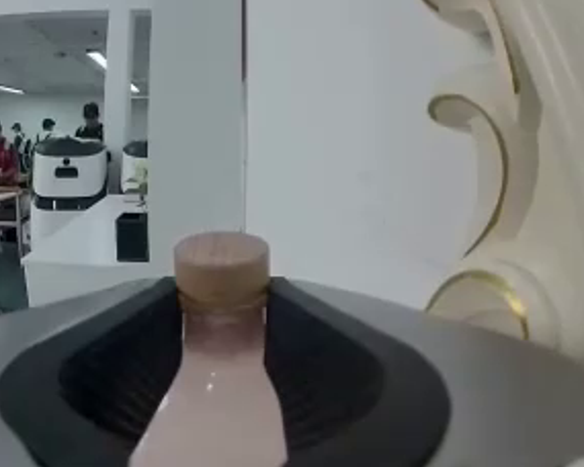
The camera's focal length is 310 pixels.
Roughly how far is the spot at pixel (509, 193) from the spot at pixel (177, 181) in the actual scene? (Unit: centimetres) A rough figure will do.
About 73 cm
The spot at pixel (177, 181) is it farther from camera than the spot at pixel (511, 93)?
Yes
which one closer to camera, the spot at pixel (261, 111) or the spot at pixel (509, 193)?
The spot at pixel (509, 193)
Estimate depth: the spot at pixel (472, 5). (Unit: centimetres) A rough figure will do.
About 9 cm
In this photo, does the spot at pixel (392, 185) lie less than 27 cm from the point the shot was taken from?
Yes
